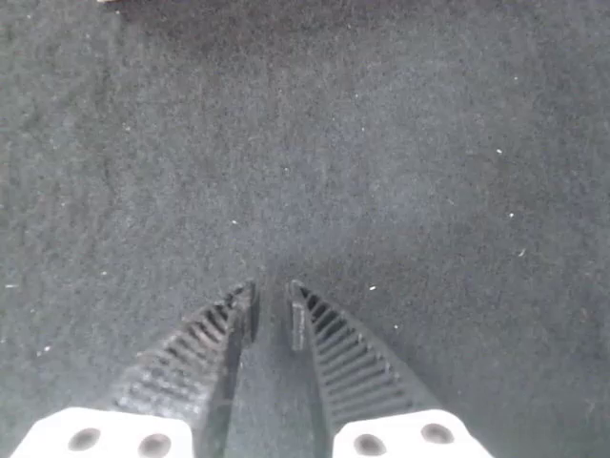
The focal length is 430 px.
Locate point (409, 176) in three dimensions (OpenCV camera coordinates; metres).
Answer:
(0.038, -0.017, 0.150)

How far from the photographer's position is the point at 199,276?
14.9cm

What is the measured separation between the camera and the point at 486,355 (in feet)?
0.47

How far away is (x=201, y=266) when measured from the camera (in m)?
0.15

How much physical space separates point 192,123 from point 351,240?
2.74 inches

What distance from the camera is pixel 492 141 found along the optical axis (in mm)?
150

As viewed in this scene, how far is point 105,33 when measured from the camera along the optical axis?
0.16 meters

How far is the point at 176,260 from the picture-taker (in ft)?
0.49

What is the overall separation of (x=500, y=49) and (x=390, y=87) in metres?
0.04

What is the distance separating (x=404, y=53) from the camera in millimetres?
153

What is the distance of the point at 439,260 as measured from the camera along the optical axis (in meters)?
0.15

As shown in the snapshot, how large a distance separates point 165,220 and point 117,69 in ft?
0.19

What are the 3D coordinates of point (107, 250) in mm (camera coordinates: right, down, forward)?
(-67, 9, 151)

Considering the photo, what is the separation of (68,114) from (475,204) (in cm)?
14.6

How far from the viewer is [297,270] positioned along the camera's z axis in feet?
0.49

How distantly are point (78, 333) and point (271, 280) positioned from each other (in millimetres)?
69

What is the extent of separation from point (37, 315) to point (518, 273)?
16.4 centimetres

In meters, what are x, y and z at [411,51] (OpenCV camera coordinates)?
(0.039, -0.061, 0.153)
